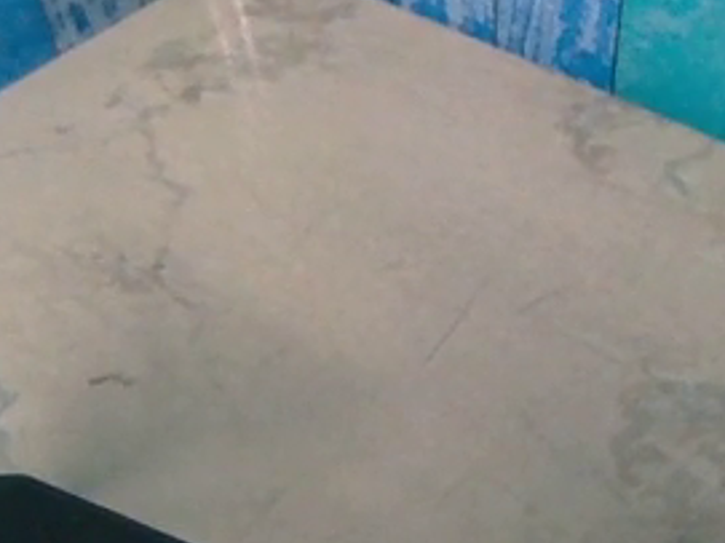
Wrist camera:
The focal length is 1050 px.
Q: what depth is the beige stone-look table seen at (x=440, y=287) at
A: about 21.6 inches
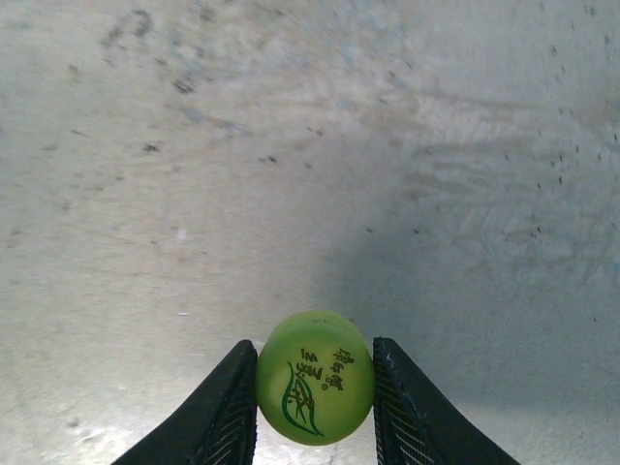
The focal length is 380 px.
Q: what depth is the cap seen at (x=315, y=379) at
A: about 3.6 inches
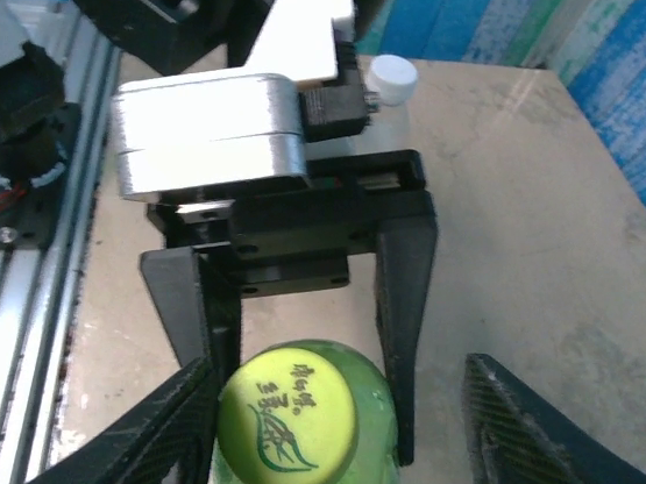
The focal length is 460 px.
Q: what depth is the white cap seen at (x=392, y=78) at
A: about 13.9 inches
